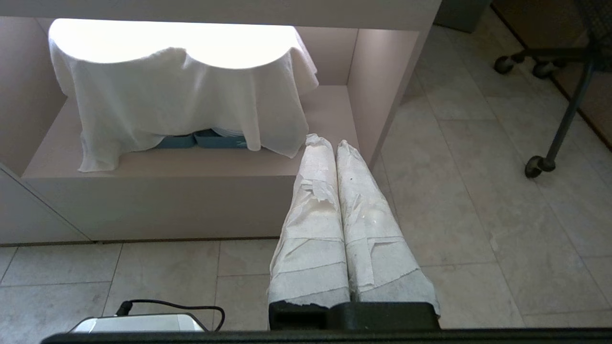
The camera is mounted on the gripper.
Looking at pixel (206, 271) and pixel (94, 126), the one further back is pixel (206, 271).
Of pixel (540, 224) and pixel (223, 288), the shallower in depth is pixel (223, 288).
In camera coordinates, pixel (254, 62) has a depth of 61.8 cm.
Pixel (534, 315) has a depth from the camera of 100.9 cm.
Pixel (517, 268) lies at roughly 110.1 cm from the camera.
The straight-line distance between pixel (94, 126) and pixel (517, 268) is 138.6 cm.
